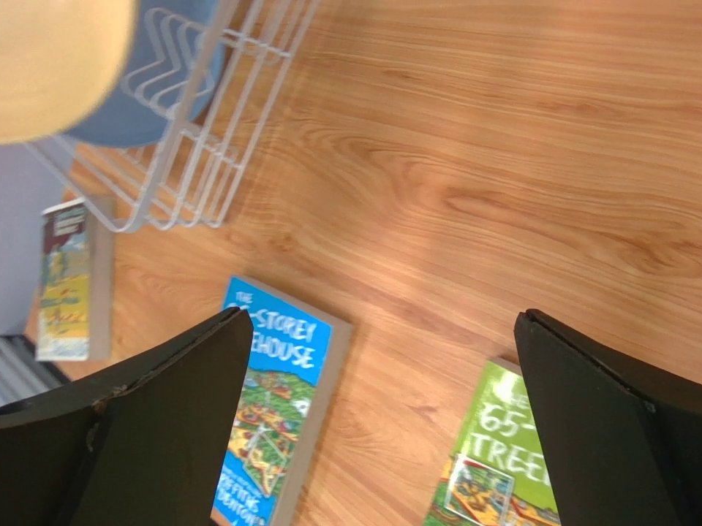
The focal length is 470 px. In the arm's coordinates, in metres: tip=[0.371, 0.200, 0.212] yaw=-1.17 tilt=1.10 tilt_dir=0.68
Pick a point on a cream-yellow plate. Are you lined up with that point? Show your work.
Cream-yellow plate: pixel (23, 57)
Where the gripper would land if lowered straight down: (524, 321)
Gap right in the picture ≈ -0.192 m
Gap up in the picture ≈ 0.134 m
Picture right, in the arm's axes = (cos(yaw), sin(yaw)) = (cos(-1.17), sin(-1.17)) = (0.390, -0.921)
Picture up, in the arm's axes = (-sin(yaw), cos(yaw)) = (0.921, 0.390)
Move = gap right × picture right + gap up × picture up = -0.192 × (0.390, -0.921) + 0.134 × (0.921, 0.390) = (0.049, 0.229) m
Target = tip + move = (0.371, 0.200) + (0.049, 0.229) = (0.420, 0.429) m
Distance to move = √(0.049² + 0.229²) = 0.234 m
Lined up (within 0.02 m)? 0.234 ≥ 0.02, so no
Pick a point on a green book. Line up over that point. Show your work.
Green book: pixel (493, 492)
Where the gripper would land if lowered straight down: (524, 321)
Gap right in the picture ≈ -0.019 m
Gap up in the picture ≈ -0.107 m
Picture right, in the arm's axes = (cos(yaw), sin(yaw)) = (cos(-1.17), sin(-1.17)) = (0.390, -0.921)
Picture up, in the arm's axes = (-sin(yaw), cos(yaw)) = (0.921, 0.390)
Move = gap right × picture right + gap up × picture up = -0.019 × (0.390, -0.921) + (-0.107) × (0.921, 0.390) = (-0.106, -0.024) m
Target = tip + move = (0.371, 0.200) + (-0.106, -0.024) = (0.265, 0.176) m
Distance to move = √((-0.106)² + (-0.024)²) = 0.109 m
Lined up before the move (within 0.02 m)? 0.109 ≥ 0.02, so no
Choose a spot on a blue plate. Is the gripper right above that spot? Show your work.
Blue plate: pixel (123, 125)
Where the gripper would land if lowered straight down: (524, 321)
Gap right in the picture ≈ -0.350 m
Gap up in the picture ≈ 0.191 m
Picture right, in the arm's axes = (cos(yaw), sin(yaw)) = (cos(-1.17), sin(-1.17)) = (0.390, -0.921)
Picture up, in the arm's axes = (-sin(yaw), cos(yaw)) = (0.921, 0.390)
Move = gap right × picture right + gap up × picture up = -0.350 × (0.390, -0.921) + 0.191 × (0.921, 0.390) = (0.039, 0.397) m
Target = tip + move = (0.371, 0.200) + (0.039, 0.397) = (0.410, 0.597) m
Distance to move = √(0.039² + 0.397²) = 0.399 m
Lined up (within 0.02 m)? 0.399 ≥ 0.02, so no
